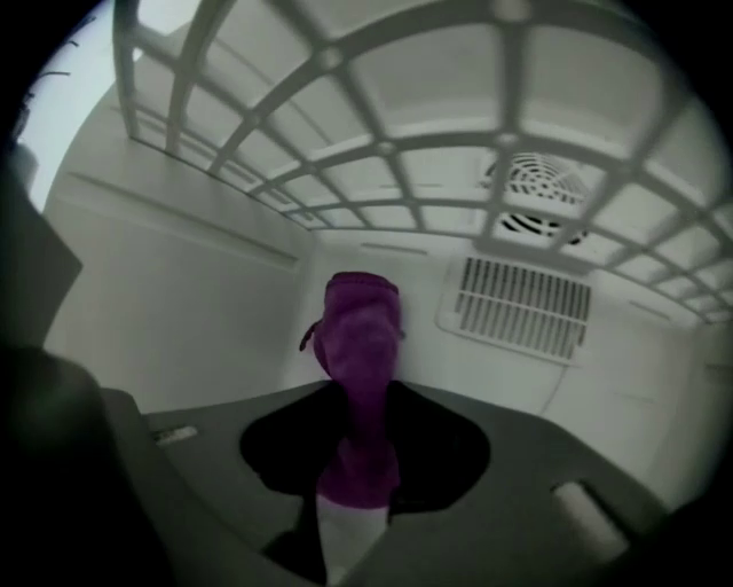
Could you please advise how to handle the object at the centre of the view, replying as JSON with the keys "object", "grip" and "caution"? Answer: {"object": "purple fabric-like item", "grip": "gentle but secure pinch from both sides", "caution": "keep it from snagging on the grid above"}
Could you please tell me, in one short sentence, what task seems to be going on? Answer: The gripper seems to be moving a purple fabric-like item into or out of a white, fridge-like compartment.
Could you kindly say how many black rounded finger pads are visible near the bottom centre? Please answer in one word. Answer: Two
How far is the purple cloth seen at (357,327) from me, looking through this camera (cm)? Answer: 10.0
